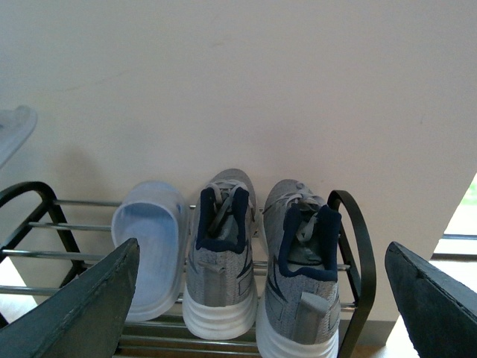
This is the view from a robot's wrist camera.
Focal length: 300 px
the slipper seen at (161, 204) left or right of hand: left
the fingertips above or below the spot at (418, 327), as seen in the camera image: above
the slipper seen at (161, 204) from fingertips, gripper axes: left 0.105m, down 0.139m, forward 0.229m
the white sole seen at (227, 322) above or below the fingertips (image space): below
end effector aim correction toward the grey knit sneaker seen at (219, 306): left 0.027m, down 0.175m
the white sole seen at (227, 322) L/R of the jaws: left
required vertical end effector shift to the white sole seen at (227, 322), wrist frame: down 0.190m
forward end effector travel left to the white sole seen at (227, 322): 0.103m
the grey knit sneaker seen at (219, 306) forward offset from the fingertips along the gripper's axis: 0.110m
